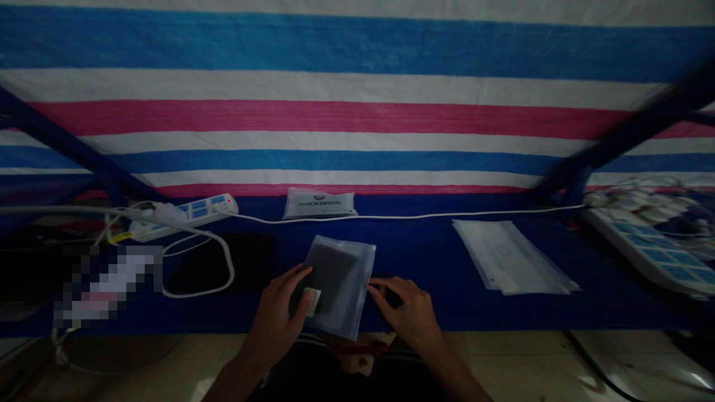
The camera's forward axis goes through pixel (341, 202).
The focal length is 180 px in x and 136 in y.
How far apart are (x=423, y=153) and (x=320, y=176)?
28.1 cm

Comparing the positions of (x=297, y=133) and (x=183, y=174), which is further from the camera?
(x=183, y=174)

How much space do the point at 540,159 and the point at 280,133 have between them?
64.4 centimetres

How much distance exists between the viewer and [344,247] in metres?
0.372

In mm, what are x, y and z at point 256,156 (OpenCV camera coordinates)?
(-217, -156, 454)

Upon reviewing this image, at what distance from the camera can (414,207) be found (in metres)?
0.575

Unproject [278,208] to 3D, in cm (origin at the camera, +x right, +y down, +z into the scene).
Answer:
(-19.2, 2.5, 54.1)

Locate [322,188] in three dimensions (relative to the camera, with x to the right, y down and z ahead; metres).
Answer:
(-0.056, -0.056, 0.532)

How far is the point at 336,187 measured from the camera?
0.535 m

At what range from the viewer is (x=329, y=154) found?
454 millimetres

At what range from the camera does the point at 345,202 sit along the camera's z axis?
0.474m

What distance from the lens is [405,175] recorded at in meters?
0.513

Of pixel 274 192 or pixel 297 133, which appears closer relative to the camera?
pixel 297 133

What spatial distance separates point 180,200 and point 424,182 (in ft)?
2.466

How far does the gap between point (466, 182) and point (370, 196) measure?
0.280 m

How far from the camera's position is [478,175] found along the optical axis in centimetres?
50.0

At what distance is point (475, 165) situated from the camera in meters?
0.478

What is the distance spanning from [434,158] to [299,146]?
0.350 m

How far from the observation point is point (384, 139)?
42.8 cm

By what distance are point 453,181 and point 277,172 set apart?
0.508 metres
